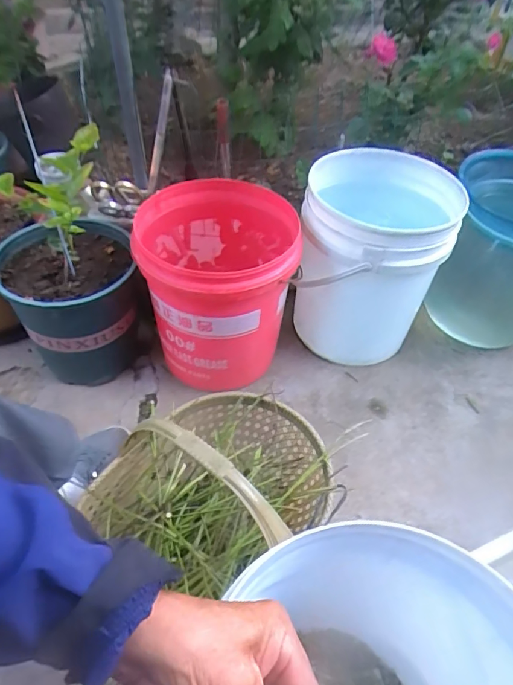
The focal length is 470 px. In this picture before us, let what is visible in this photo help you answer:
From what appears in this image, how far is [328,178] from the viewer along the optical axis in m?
0.960

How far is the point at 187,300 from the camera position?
31.16 inches

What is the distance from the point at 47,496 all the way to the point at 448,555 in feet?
1.164

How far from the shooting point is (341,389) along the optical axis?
1.027 meters

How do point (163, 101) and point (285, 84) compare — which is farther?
point (285, 84)

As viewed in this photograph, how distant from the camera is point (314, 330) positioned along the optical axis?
3.321 feet

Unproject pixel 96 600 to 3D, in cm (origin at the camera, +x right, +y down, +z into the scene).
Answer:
(-9.0, 14.5, 26.3)

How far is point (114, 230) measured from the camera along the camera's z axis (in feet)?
3.086

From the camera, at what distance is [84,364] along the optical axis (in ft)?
3.543

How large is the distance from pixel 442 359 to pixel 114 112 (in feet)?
3.742

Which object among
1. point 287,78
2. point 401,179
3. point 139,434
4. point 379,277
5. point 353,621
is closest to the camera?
point 353,621

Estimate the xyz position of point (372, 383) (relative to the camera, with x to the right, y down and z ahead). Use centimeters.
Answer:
(25.4, 9.1, 102.3)

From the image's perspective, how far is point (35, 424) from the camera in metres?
0.495

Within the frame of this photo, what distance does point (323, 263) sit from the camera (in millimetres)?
873

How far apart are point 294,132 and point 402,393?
95.0 centimetres

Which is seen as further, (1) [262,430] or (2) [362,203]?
(2) [362,203]

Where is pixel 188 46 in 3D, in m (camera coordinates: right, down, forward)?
(-0.254, -1.106, 1.745)

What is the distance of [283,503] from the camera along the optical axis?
65.4 centimetres

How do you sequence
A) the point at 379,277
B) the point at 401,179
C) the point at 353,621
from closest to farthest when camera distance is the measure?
the point at 353,621 < the point at 379,277 < the point at 401,179

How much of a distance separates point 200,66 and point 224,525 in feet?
5.670

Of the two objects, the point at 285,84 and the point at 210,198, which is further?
the point at 285,84

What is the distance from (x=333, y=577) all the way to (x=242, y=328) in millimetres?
451

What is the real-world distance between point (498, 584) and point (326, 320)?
618 millimetres
